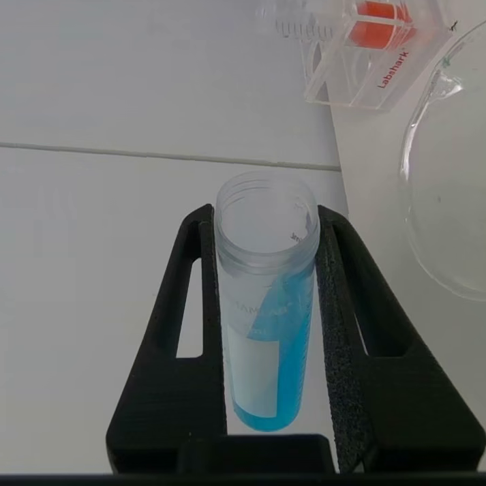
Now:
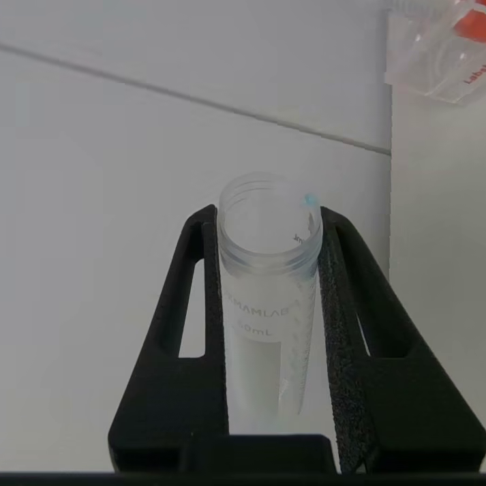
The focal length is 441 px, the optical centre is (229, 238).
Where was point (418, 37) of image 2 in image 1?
[321, 54]
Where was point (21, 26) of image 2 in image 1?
out of view
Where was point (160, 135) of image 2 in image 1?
[114, 190]
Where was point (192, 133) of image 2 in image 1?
[144, 183]
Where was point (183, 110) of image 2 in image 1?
[133, 164]
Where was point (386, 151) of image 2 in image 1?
[337, 168]
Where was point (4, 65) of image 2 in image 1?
out of view
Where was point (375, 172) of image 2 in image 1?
[330, 189]
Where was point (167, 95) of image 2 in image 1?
[116, 153]
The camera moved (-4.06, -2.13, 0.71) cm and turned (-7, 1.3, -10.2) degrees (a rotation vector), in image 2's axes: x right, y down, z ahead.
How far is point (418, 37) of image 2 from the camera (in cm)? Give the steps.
Same point in image 1: (321, 54)
Lens distortion: small
Corrected for the turn = (321, 54) rotated by (7, -1.3, 10.2) degrees = (353, 8)
Shift in x = 353 - 418 = -65 px
Pixels from centre = 353 - 229 = 124 px
Depth = (focal length * move right - pixels from centre * move ahead) / shift = (441 * (-4.06) - 124 * 0.71) / (-65) = (-1790.46 - 88.04) / (-65) = -1878.5 / (-65) = 28.9 cm
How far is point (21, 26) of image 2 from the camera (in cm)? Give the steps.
Same point in image 1: out of view, so can't triangulate
Depth ~ 37.0 cm
